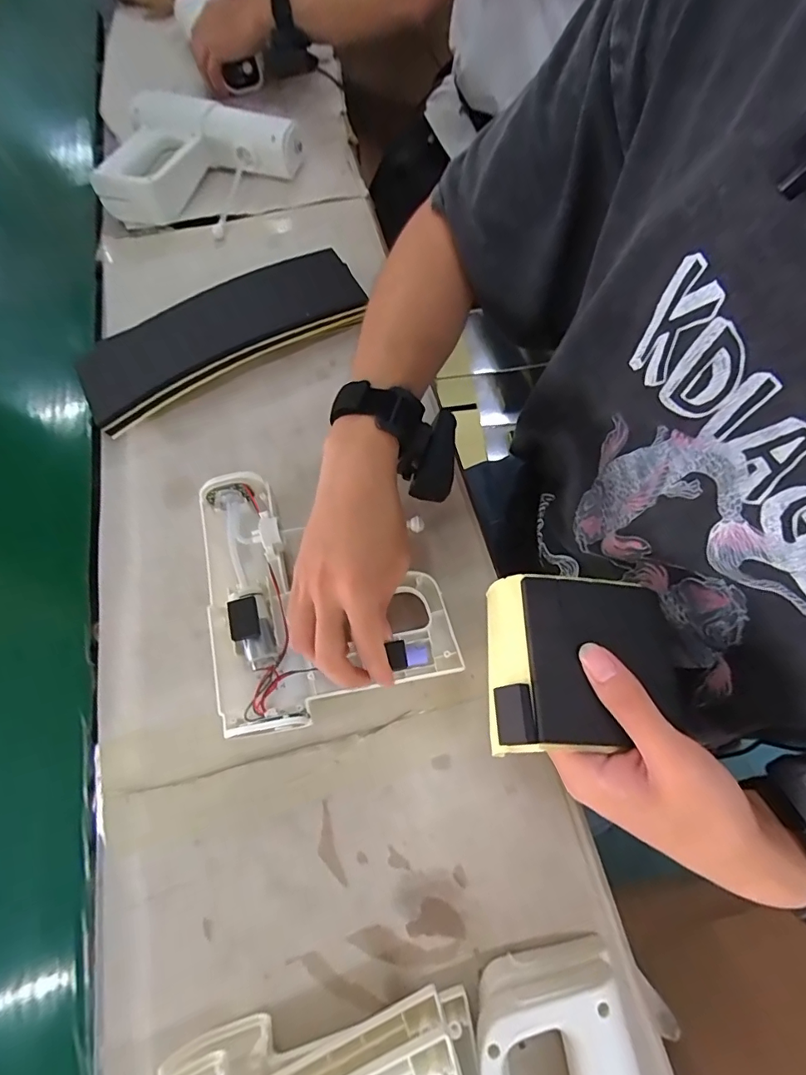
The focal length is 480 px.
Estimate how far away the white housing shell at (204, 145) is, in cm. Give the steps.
Edges: (96, 195), (295, 123)
True size ≈ 26.9 cm
Size in pixels = √((295 - 96)² + (195 - 123)²) = 212 px
Depth = focal length · true size / size in pixels = 480 · 26.9 / 212 = 60.9 cm
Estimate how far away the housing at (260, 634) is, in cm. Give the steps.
Edges: (250, 472), (250, 736)
True size ≈ 21.4 cm
Size in pixels = 736 - 472 = 264 px
Depth = focal length · true size / size in pixels = 480 · 21.4 / 264 = 38.9 cm
